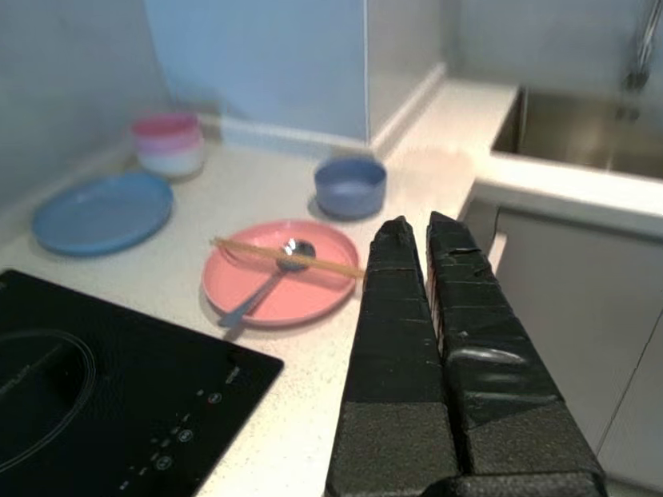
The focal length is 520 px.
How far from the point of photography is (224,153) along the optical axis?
3.185 ft

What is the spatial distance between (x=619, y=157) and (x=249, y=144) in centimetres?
89.4

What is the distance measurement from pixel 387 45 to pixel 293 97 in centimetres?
17.8

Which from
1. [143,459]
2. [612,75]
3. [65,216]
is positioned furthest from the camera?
[612,75]

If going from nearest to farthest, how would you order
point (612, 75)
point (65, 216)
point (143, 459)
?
point (143, 459)
point (65, 216)
point (612, 75)

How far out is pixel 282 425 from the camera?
0.503 m

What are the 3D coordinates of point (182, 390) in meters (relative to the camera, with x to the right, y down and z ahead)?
(-0.148, 0.141, 0.534)

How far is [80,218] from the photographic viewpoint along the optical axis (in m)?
0.795

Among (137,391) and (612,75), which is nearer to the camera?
(137,391)

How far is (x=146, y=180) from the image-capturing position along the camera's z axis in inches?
33.52

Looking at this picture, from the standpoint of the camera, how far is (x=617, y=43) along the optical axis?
119.7cm

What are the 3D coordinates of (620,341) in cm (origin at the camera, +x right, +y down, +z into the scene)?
(53.6, 17.4, 92.8)

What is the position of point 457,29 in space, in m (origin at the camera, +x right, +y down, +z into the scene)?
(0.301, -0.530, 1.244)

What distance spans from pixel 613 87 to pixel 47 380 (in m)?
1.307

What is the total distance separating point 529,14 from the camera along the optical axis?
1251 millimetres

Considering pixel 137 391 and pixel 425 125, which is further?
pixel 425 125

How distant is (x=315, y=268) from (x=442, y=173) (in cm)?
32.9

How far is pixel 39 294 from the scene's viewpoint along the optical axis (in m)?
0.668

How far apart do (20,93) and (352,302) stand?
0.548 meters

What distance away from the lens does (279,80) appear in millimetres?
884

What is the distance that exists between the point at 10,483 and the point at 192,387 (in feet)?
0.530

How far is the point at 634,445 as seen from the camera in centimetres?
106.3

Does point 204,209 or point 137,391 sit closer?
point 137,391
